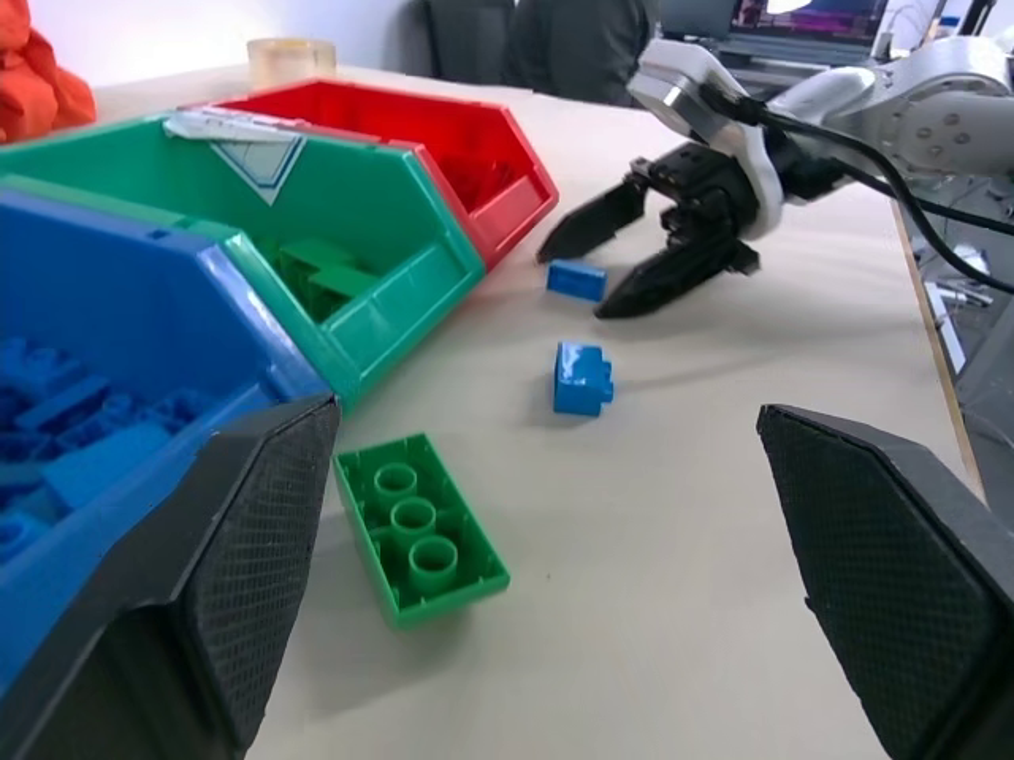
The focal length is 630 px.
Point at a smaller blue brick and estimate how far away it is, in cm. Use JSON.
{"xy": [567, 277], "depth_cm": 32.9}
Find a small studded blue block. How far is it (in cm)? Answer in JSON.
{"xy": [582, 379], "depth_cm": 24.6}
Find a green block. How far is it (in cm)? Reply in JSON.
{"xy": [431, 561], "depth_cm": 16.4}
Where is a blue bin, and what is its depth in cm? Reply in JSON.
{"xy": [89, 452], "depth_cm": 17.9}
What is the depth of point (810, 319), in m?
0.333
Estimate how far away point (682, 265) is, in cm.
31.8
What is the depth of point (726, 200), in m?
0.315
